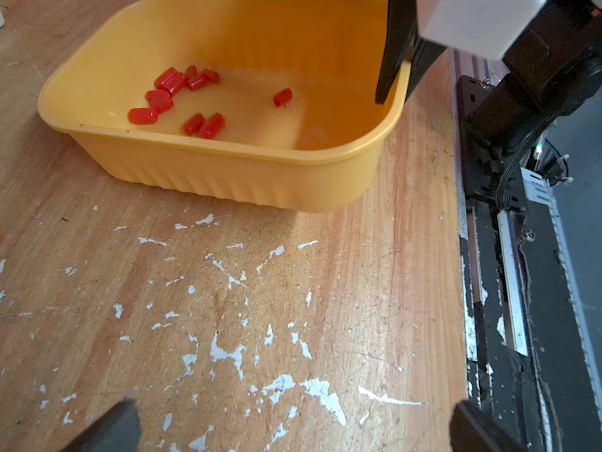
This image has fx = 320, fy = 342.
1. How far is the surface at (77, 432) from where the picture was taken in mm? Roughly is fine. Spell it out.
one hundred eighty millimetres
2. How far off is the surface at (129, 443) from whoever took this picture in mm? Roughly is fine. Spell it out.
eighty-nine millimetres
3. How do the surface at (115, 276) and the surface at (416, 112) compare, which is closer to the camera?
the surface at (115, 276)
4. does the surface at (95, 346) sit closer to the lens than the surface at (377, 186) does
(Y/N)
Y
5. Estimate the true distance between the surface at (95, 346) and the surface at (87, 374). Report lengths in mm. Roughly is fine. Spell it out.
sixteen millimetres
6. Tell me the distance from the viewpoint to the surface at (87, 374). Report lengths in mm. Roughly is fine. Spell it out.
one hundred ninety-four millimetres
